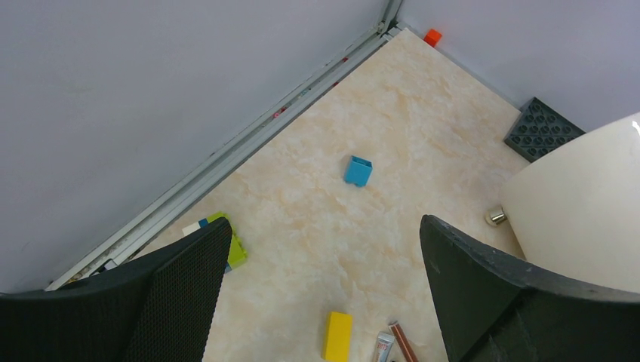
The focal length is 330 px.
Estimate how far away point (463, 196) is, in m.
0.490
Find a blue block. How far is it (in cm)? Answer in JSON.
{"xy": [358, 170], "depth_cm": 44.8}
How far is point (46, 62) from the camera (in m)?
0.221
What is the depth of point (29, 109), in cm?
23.3
